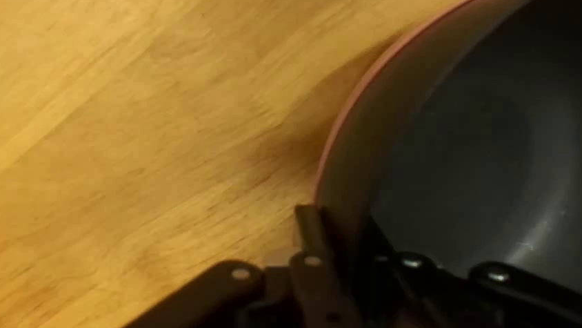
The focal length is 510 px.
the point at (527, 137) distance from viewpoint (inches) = 8.7
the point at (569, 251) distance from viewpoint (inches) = 9.0
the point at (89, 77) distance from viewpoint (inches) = 9.2
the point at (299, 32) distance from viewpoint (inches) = 9.2
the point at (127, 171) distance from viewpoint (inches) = 9.8
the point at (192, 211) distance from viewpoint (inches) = 10.2
